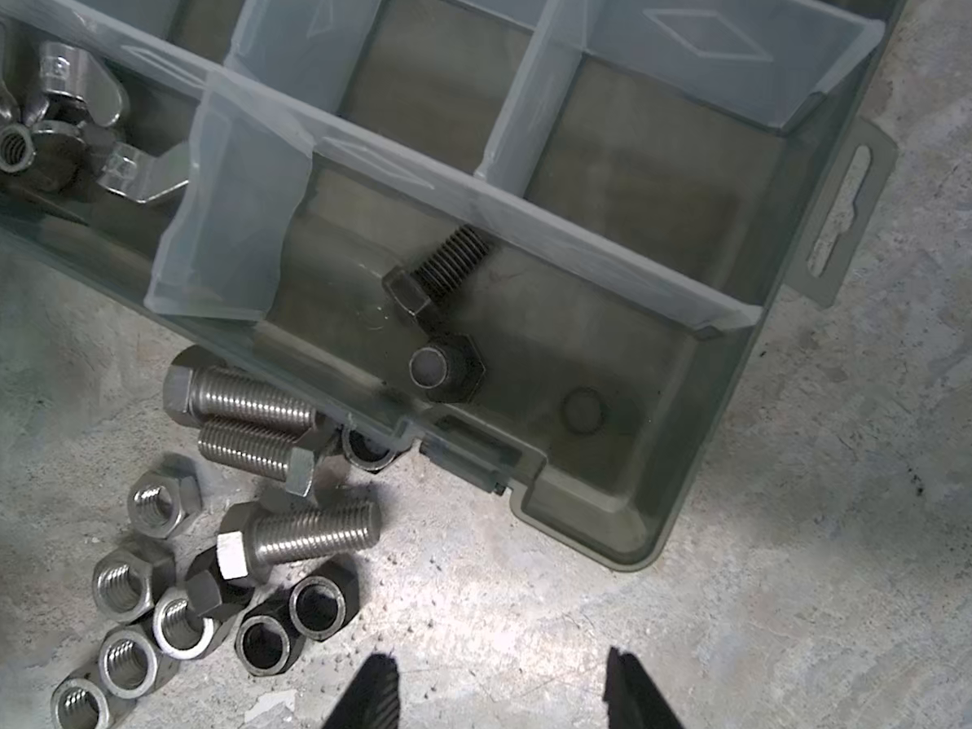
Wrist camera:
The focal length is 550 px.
The black nut seen at column 217, row 599: left or right of the hand? Format: JSON
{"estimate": "left"}
How far must the jaws travel forward to reach the level of the black nut seen at column 217, row 599 in centimeters? No need to be exact. Format: JSON
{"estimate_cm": 7}
